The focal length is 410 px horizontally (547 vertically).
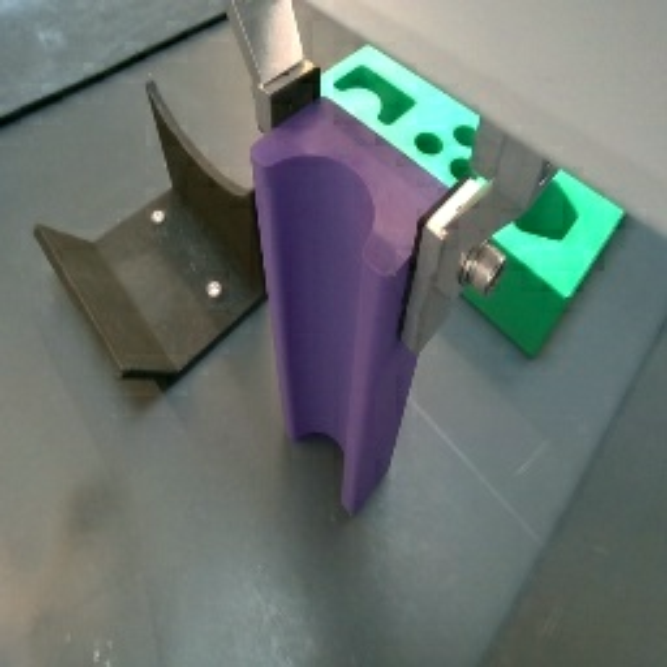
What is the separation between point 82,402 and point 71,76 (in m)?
0.28

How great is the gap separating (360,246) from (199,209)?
206mm

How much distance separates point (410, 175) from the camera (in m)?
0.13

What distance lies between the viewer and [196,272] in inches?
11.70

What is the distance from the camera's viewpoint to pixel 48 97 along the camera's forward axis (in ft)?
1.29

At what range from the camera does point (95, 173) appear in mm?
354

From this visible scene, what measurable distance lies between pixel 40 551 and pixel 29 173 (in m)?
0.26

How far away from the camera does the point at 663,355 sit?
0.27 m

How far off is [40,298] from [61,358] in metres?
0.05

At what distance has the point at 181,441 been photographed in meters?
0.25

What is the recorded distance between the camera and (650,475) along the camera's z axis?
212 mm

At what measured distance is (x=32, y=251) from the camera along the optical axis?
0.31m

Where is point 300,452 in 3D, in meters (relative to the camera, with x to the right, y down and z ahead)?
(-0.015, 0.052, 0.246)

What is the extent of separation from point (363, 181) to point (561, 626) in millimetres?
176

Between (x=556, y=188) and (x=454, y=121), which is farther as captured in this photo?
(x=454, y=121)

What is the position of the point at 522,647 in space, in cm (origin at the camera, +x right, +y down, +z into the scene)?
(9.1, 10.9, 18.8)

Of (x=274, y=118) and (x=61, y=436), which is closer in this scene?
(x=274, y=118)

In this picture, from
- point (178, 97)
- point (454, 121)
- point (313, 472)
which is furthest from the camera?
point (178, 97)

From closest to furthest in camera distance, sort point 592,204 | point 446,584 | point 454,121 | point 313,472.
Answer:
point 446,584 < point 313,472 < point 592,204 < point 454,121

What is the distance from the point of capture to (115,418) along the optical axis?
0.25 metres

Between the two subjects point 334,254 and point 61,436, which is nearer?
point 334,254

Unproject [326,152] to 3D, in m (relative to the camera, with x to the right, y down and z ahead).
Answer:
(0.000, -0.045, 0.134)

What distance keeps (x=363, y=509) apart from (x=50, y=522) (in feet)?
0.57
